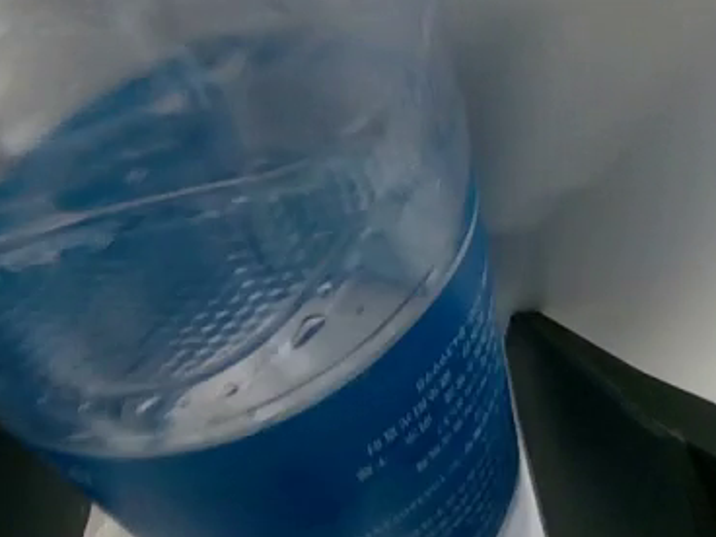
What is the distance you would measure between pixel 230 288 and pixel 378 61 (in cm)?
3.8

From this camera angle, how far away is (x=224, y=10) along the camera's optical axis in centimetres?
9.4

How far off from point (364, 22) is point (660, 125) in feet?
0.136

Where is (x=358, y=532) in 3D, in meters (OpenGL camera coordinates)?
(0.000, -0.034, -0.103)

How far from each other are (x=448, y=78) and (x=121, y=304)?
0.052 meters

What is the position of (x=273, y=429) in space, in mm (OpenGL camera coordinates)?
(-10, -18, -86)

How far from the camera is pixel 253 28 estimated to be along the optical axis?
94mm

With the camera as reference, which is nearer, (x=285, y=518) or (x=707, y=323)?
(x=285, y=518)

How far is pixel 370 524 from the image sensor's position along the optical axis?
103mm

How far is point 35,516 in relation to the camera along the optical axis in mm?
105

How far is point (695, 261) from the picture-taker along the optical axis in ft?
0.400

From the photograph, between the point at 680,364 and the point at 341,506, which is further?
the point at 680,364

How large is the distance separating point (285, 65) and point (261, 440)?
0.150 ft

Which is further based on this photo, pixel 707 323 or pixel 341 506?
pixel 707 323

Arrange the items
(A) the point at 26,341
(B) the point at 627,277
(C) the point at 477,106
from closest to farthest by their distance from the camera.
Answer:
(A) the point at 26,341 → (C) the point at 477,106 → (B) the point at 627,277

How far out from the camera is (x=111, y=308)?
82mm

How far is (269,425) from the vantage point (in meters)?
0.086

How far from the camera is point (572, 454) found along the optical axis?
11.1 centimetres

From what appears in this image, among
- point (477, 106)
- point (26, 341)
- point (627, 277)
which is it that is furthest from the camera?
point (627, 277)

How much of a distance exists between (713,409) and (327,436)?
0.153 ft

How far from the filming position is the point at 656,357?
14.5 centimetres

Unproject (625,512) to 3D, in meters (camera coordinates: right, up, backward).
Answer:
(0.031, -0.028, -0.093)

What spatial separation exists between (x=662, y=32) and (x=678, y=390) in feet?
0.148
